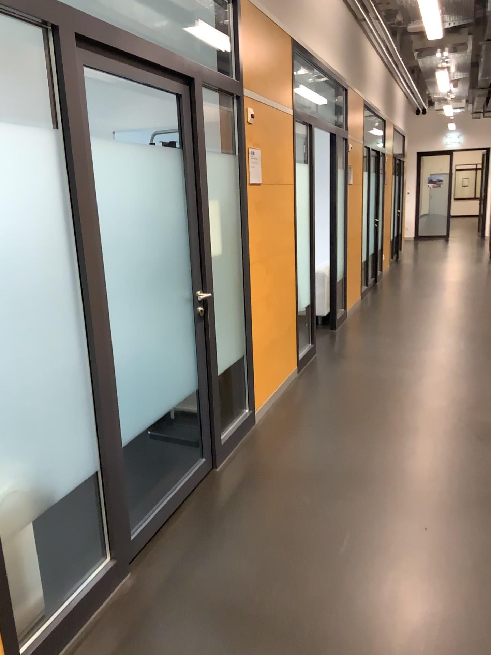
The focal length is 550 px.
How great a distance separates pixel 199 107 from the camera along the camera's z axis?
9.20 ft

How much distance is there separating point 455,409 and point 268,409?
1.30 m

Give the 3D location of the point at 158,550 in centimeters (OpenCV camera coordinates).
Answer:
(-38, 101, 239)

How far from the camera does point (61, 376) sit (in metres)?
1.88

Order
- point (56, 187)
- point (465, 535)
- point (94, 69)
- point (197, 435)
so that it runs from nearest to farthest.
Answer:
1. point (56, 187)
2. point (94, 69)
3. point (465, 535)
4. point (197, 435)

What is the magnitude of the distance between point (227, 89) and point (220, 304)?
120 cm

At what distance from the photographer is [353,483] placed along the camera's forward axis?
9.43ft

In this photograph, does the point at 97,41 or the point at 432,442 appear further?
the point at 432,442

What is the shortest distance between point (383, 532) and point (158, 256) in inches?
63.6

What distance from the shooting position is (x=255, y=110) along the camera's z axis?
11.3ft

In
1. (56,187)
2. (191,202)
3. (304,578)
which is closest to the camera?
(56,187)

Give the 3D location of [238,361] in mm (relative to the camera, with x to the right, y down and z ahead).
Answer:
(-42, 259, 3490)

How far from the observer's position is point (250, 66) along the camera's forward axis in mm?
3361

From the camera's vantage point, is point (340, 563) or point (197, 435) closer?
point (340, 563)

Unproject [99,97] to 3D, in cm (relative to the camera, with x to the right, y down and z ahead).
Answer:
(-105, -162, 396)

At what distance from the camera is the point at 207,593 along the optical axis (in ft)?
6.97

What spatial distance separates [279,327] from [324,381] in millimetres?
667

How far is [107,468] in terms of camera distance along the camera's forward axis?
208 centimetres

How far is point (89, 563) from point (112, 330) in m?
1.01

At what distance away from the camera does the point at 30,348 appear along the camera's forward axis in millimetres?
1724

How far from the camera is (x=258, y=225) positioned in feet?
11.9

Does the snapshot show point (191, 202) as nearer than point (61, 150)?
No

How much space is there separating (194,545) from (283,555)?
402 millimetres
